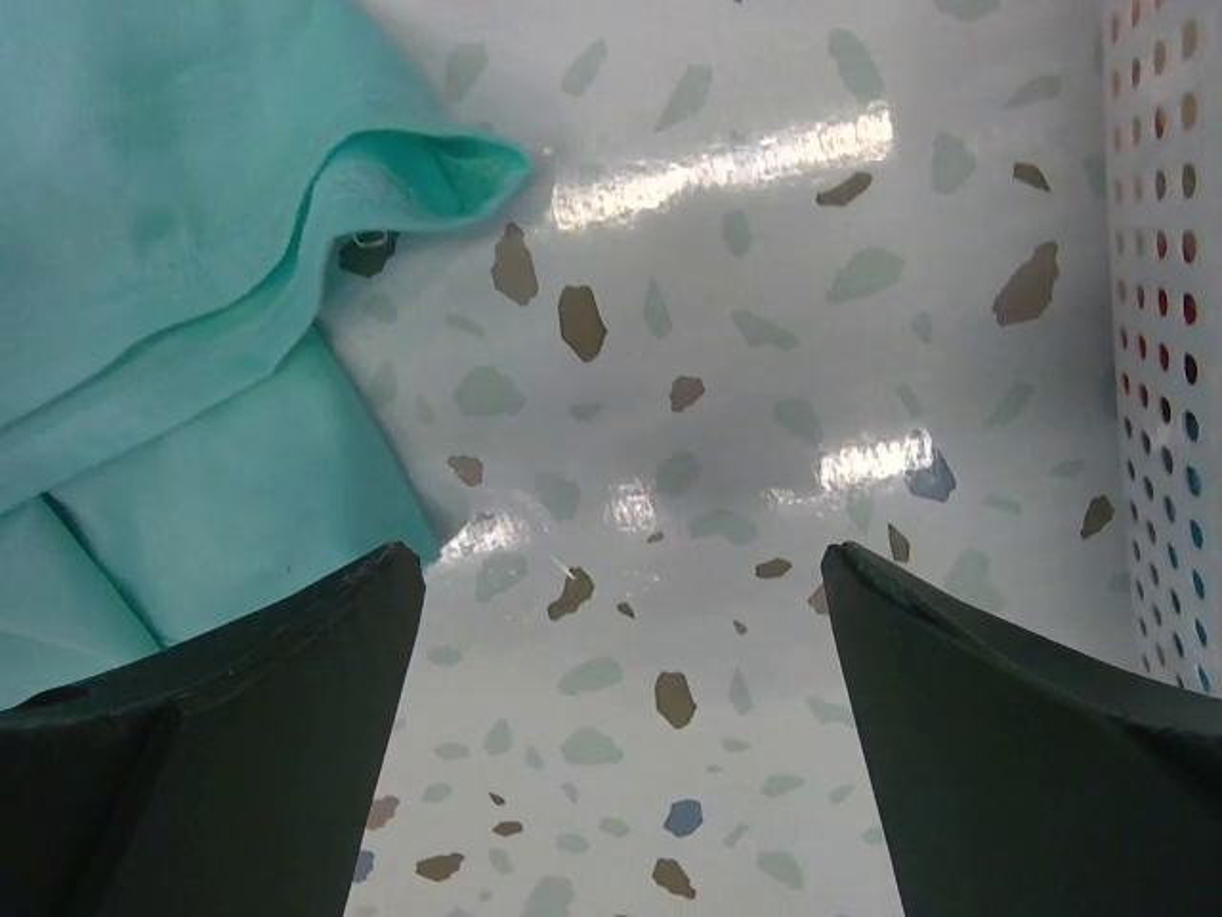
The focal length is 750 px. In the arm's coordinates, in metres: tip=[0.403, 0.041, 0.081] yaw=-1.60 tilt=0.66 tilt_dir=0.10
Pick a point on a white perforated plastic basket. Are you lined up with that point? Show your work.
White perforated plastic basket: at (1159, 42)
Spot straight below the gripper: (645, 479)
Error right in the image ~ 0.097 m
Error up in the image ~ 0.097 m
Image right, in the arm's axes = (cos(yaw), sin(yaw)) = (cos(-1.60), sin(-1.60)) = (-0.029, -1.000)
Image up, in the arm's axes = (-sin(yaw), cos(yaw)) = (1.000, -0.029)
Move = error right * image right + error up * image up = 0.097 * (-0.029, -1.000) + 0.097 * (1.000, -0.029) = (0.094, -0.100) m
Goal = tip + move = (0.403, 0.041) + (0.094, -0.100) = (0.497, -0.059) m
Distance to move = sqrt(0.094**2 + (-0.100)**2) = 0.137 m
Lined up (within 0.02 m)? 0.137 >= 0.02, so no
